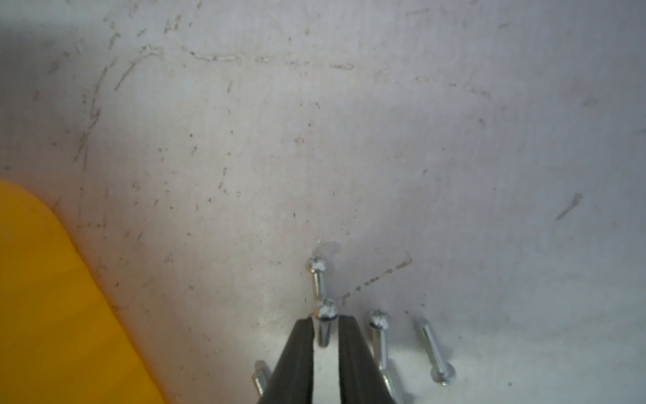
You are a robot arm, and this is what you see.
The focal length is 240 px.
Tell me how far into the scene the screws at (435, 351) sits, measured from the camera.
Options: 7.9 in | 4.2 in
4.2 in
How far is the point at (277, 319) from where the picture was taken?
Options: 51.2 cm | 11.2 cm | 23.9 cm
11.2 cm
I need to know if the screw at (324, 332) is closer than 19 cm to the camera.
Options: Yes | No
Yes
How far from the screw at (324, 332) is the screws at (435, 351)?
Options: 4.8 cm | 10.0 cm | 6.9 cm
4.8 cm
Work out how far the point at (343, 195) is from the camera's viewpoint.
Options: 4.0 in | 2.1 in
4.0 in
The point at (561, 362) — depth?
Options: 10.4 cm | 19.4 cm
10.4 cm
